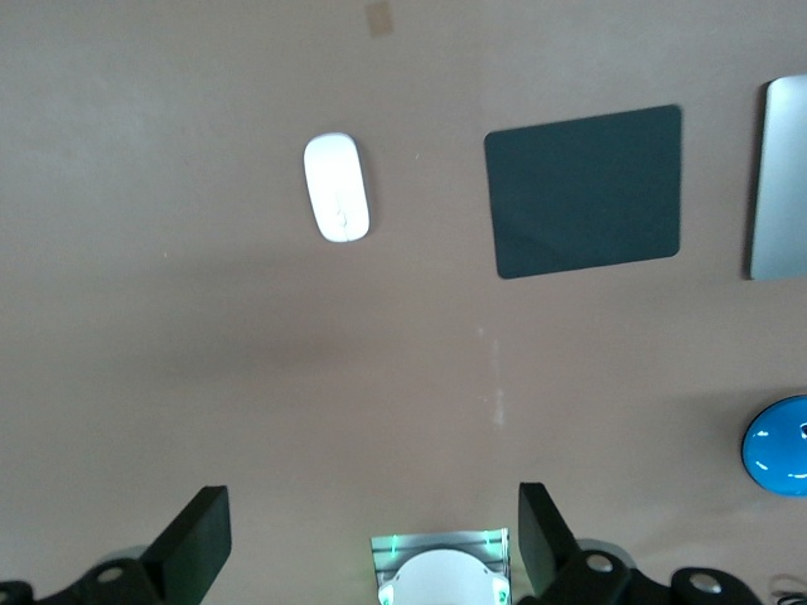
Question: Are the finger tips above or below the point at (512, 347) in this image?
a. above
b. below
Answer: b

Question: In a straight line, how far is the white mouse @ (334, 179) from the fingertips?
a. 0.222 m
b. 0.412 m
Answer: b

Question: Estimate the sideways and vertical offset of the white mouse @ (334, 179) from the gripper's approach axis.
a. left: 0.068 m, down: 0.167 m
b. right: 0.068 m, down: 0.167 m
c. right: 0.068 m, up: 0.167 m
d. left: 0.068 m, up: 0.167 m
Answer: d

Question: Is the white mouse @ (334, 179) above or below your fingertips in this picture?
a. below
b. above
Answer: b

